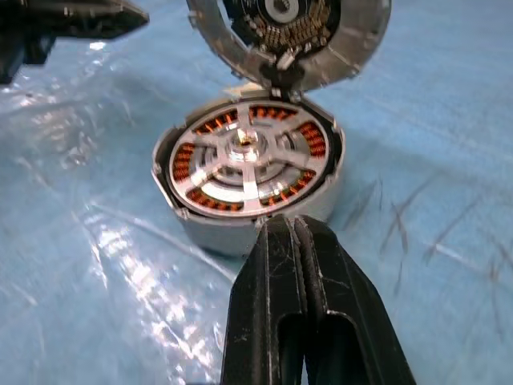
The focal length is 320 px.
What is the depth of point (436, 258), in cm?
13.9
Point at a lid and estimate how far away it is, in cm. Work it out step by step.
Pixel: (291, 46)
Opposite edges: (209, 45), (377, 45)
Apparent size = 377 − 209 = 168 px
Actual size ≈ 8.4 cm
Distance from the camera = focal length × actual size ÷ apparent size = 320 × 8.4 ÷ 168 = 16.0 cm
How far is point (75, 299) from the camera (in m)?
0.15
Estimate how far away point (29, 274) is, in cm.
16.8
